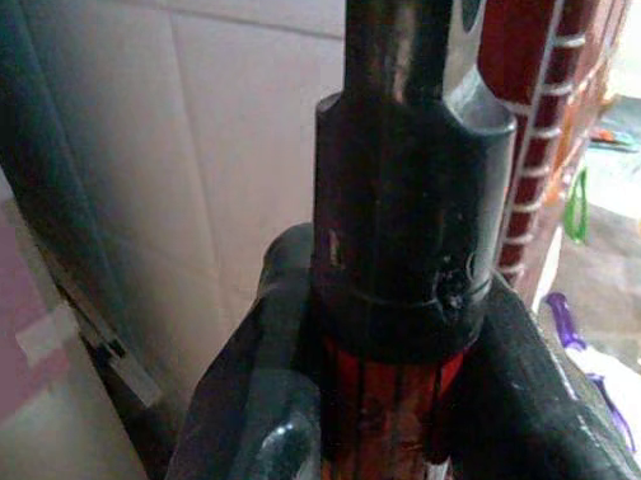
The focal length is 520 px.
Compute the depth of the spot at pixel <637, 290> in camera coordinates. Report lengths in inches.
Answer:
The range from the camera to the spot at pixel <637, 290> is 45.5 in.
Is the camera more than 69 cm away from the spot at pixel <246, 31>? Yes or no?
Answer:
No.
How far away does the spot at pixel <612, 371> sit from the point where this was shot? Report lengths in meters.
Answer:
The spot at pixel <612, 371> appears at a camera distance of 0.981 m.
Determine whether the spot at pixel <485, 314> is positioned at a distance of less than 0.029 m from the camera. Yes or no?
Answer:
No.
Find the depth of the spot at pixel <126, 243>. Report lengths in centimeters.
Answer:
The spot at pixel <126, 243> lies at roughly 55.2 cm from the camera.
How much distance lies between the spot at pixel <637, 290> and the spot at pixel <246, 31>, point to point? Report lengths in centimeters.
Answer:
The direct distance between the spot at pixel <637, 290> and the spot at pixel <246, 31> works out to 117.5 cm.
